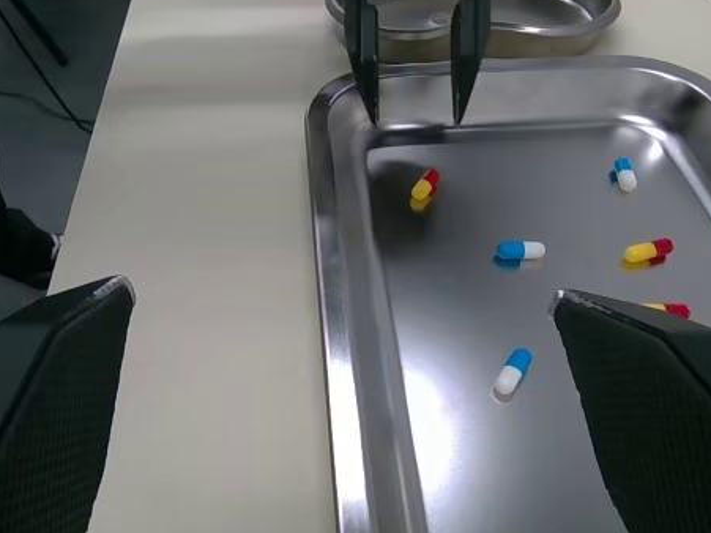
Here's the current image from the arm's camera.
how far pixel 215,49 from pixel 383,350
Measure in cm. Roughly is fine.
Best guess: 24 centimeters.
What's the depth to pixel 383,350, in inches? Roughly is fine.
Pixel 383,350 sits about 9 inches away.
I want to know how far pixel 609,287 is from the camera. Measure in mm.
It's 264 millimeters away.
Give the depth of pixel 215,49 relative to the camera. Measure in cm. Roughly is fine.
It's roughly 38 centimeters from the lens.
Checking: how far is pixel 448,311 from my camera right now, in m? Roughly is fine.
About 0.25 meters.
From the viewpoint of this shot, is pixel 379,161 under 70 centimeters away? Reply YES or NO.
YES
